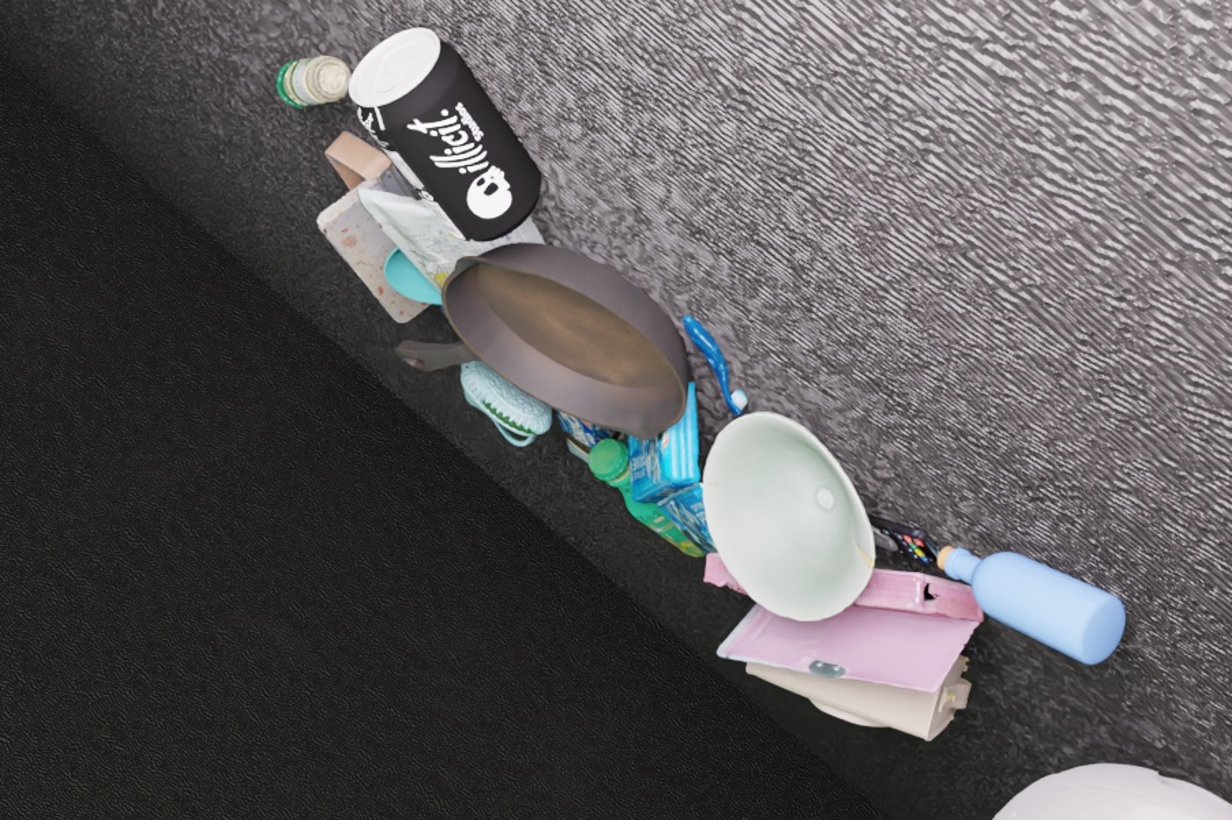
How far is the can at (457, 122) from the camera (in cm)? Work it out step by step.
Endpoints: (375, 45), (523, 223)
True size ≈ 16.2 cm
Size in pixels = sqrt((523 - 375)^2 + (223 - 45)^2) = 231 px
Focal length ≈ 1250 px
Distance from the camera = focal length * true size / size in pixels = 1250 * 16.2 / 231 = 87.7 cm
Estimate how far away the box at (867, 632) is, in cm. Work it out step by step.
Endpoints: (717, 653), (983, 616)
True size ≈ 22.7 cm
Size in pixels = sqrt((983 - 717)^2 + (653 - 616)^2) = 269 px
Distance from the camera = focal length * true size / size in pixels = 1250 * 22.7 / 269 = 105.5 cm
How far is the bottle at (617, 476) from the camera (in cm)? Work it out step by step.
Endpoints: (602, 439), (690, 556)
True size ≈ 16.3 cm
Size in pixels = sqrt((690 - 602)^2 + (556 - 439)^2) = 146 px
Distance from the camera = focal length * true size / size in pixels = 1250 * 16.3 / 146 = 139.6 cm
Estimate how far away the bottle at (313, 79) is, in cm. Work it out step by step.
Endpoints: (275, 88), (350, 75)
True size ≈ 6.6 cm
Size in pixels = sqrt((350 - 275)^2 + (88 - 75)^2) = 76 px
Distance from the camera = focal length * true size / size in pixels = 1250 * 6.6 / 76 = 108.6 cm
